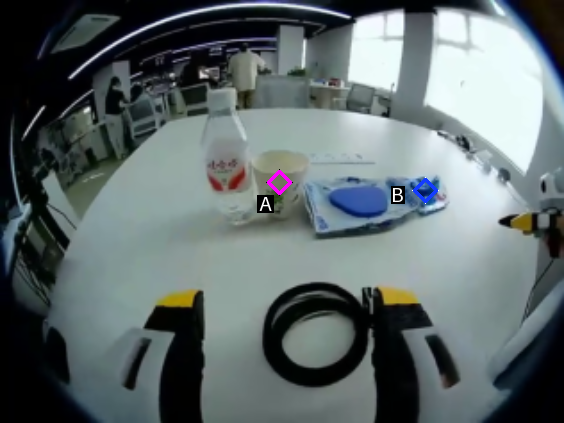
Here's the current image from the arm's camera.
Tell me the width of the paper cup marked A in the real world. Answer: 5.8 cm
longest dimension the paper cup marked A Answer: 9.6 cm
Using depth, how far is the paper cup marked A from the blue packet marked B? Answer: 31.5 cm
